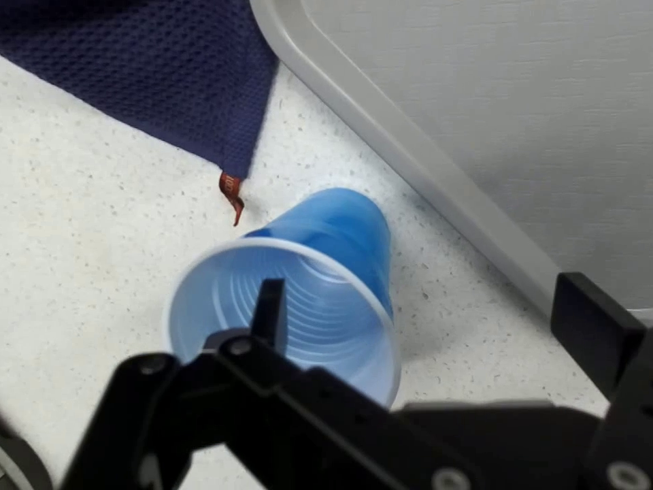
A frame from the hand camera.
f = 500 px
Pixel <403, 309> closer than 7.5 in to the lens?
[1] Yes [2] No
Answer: [2] No
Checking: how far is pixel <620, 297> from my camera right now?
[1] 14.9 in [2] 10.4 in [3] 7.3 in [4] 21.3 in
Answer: [2] 10.4 in
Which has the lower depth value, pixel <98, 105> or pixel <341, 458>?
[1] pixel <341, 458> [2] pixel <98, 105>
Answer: [1] pixel <341, 458>
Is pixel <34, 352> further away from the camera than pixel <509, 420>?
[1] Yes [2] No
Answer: [1] Yes
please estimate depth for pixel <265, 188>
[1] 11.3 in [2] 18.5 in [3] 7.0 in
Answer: [1] 11.3 in
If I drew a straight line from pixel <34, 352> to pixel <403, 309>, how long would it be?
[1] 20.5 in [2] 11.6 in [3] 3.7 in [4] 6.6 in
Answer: [2] 11.6 in
